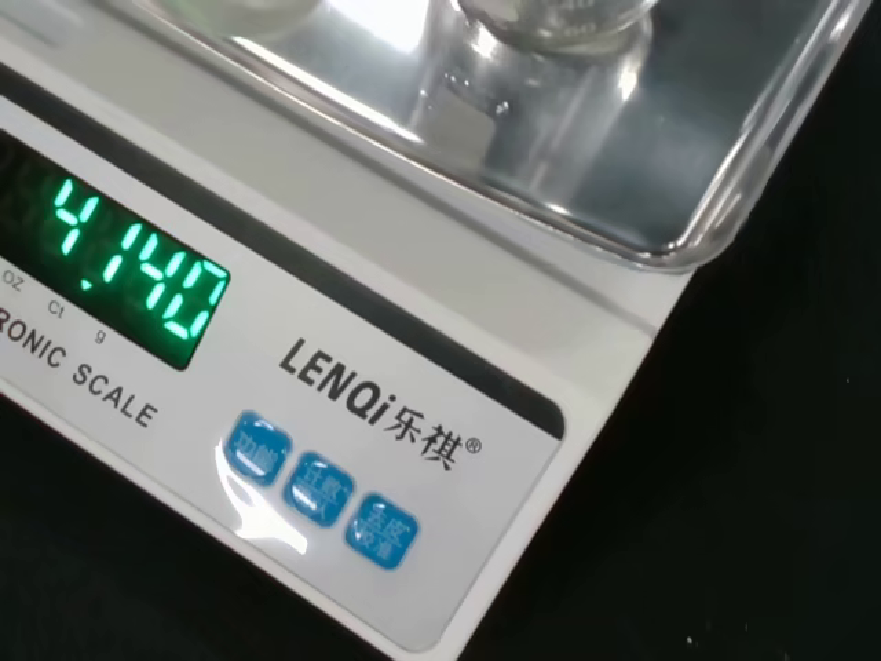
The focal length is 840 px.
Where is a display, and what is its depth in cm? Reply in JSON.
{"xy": [114, 265], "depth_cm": 18.7}
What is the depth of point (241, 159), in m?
0.18
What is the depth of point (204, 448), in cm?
18.6
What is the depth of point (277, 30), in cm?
16.9
